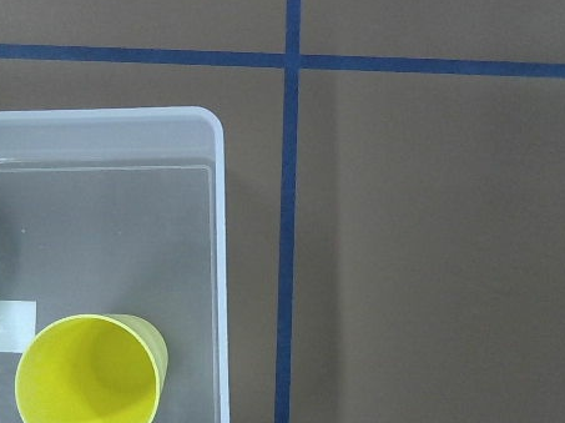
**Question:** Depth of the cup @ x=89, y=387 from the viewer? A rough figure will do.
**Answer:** 36 cm

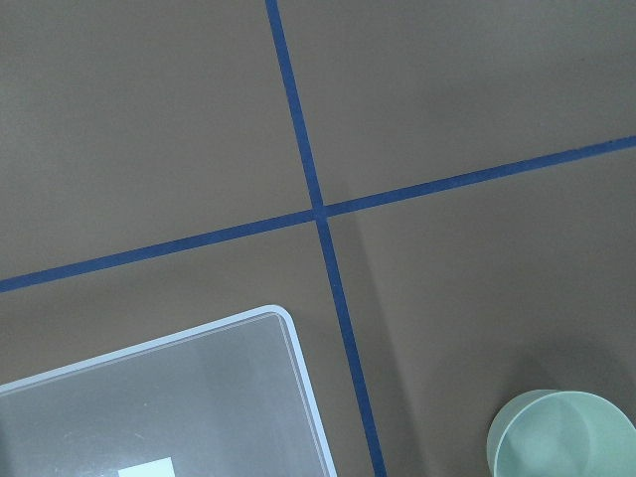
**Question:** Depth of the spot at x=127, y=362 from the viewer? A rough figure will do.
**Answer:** 39 cm

